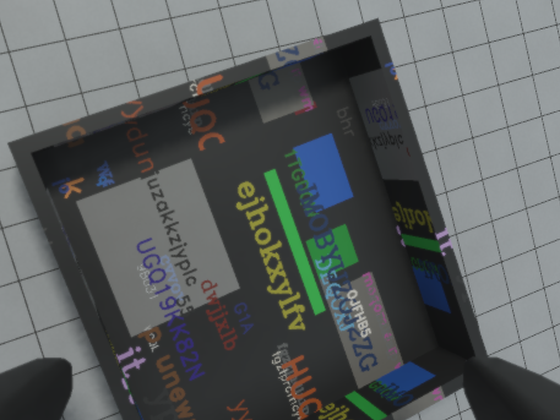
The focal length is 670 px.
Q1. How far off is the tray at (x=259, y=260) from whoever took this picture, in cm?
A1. 18.8

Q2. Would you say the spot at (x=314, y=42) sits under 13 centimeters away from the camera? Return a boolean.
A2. False

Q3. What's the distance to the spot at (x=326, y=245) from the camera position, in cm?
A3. 19.4

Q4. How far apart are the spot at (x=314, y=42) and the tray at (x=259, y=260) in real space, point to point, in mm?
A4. 62

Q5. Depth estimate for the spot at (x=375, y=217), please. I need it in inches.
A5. 7.8

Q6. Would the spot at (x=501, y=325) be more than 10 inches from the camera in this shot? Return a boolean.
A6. False

